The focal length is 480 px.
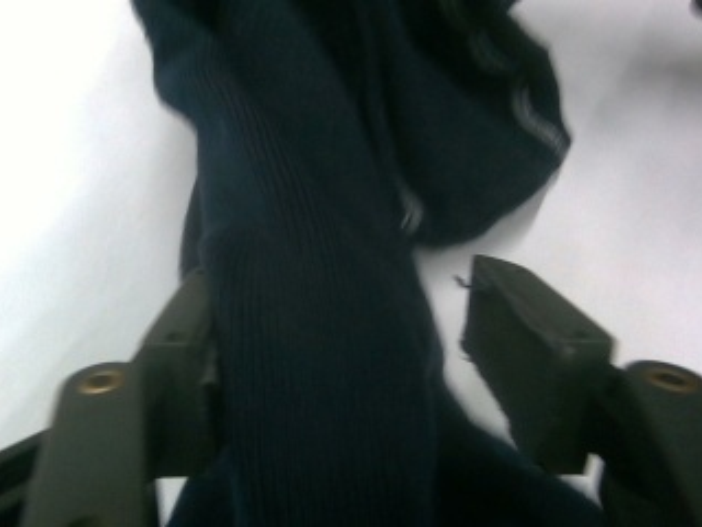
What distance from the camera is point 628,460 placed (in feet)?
0.212

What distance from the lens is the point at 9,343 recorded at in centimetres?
15.6

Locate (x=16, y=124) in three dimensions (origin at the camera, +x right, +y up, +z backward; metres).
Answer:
(-0.157, 0.066, -0.210)

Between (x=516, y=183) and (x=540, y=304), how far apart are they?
0.124 m

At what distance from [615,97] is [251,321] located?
272mm

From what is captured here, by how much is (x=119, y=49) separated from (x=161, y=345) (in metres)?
0.240

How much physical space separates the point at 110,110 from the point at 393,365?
209 mm

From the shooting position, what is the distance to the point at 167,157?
21.1 cm

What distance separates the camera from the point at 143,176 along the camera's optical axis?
0.666 feet

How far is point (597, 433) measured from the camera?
0.238ft

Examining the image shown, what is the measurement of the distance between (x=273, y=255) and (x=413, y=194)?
10.9 cm

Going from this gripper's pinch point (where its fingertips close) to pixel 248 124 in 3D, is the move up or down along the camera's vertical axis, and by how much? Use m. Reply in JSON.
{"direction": "up", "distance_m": 0.036}

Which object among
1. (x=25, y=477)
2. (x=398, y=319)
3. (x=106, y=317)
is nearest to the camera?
(x=25, y=477)

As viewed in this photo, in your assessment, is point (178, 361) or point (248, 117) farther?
point (248, 117)

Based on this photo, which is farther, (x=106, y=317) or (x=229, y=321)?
(x=106, y=317)

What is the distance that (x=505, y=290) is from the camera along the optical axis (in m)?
0.090

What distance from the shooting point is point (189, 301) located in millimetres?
83

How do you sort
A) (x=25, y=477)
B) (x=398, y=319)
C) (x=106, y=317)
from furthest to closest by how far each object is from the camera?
(x=106, y=317) → (x=398, y=319) → (x=25, y=477)

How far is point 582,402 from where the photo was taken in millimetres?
74

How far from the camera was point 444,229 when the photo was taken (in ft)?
0.632

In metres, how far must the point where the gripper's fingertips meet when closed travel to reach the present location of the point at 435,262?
0.094

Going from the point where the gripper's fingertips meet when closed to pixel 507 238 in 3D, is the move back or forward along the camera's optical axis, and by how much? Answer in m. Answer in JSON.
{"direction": "forward", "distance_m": 0.097}

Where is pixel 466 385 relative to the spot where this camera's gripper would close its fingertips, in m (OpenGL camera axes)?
(0.043, -0.038, -0.069)

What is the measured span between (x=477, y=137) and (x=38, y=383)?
183mm

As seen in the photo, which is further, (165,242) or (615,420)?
(165,242)

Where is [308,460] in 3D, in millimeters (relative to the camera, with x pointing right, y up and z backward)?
(-7, -30, -72)

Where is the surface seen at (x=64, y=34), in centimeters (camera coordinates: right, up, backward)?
(-15.8, 12.7, -24.8)
